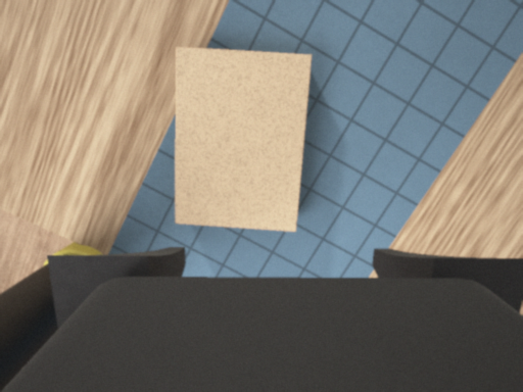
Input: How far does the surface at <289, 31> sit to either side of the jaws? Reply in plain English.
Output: About 2.8 cm to the right, I think.
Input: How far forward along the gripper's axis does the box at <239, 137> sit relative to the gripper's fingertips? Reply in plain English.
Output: Looks like 23.5 cm.
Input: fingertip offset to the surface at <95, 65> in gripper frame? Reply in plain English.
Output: Move the gripper 20.0 cm to the left, 11.2 cm up and 29.3 cm forward.
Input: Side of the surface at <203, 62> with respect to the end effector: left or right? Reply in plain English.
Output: Left, I think.
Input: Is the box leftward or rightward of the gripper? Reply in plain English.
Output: I'd say left.
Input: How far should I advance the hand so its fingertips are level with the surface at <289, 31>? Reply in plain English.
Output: Roughly 28.4 cm.
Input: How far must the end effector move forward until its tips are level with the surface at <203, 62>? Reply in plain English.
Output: 23.8 cm forward.
